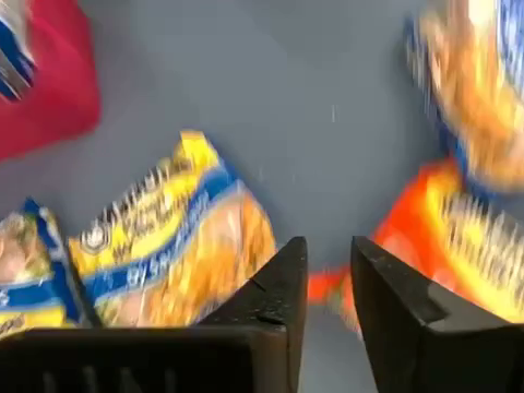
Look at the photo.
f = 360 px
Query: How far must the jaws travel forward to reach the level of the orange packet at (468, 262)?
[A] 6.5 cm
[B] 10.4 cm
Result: [A]
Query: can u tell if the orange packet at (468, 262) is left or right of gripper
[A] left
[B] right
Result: [B]
